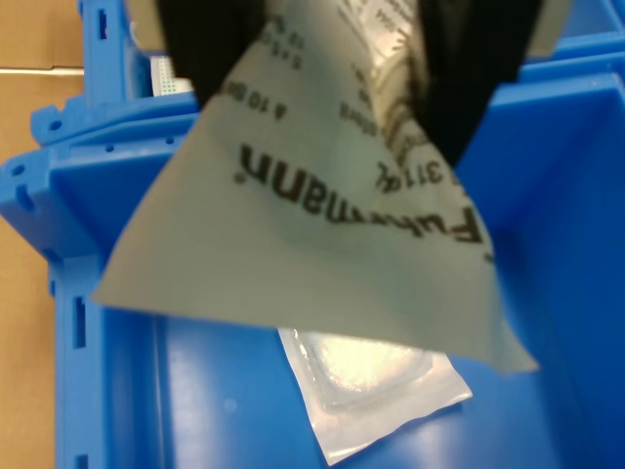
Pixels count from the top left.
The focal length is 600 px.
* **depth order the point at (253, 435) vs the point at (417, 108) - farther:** point at (253, 435)
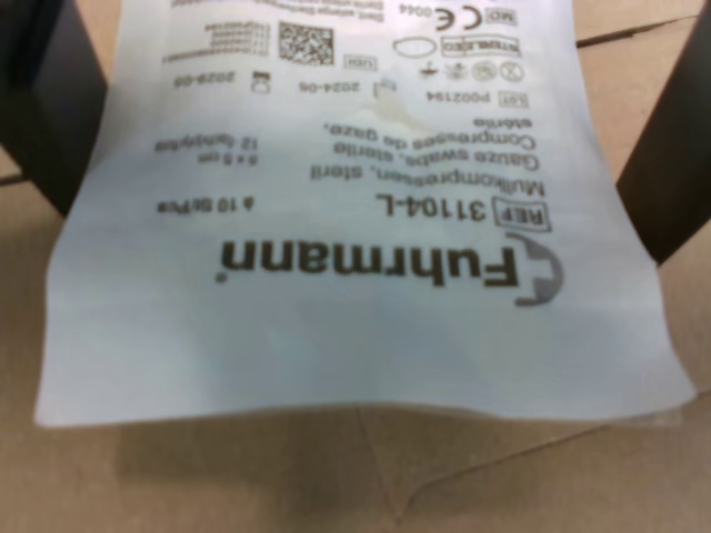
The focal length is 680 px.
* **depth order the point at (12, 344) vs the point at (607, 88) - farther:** point at (607, 88)
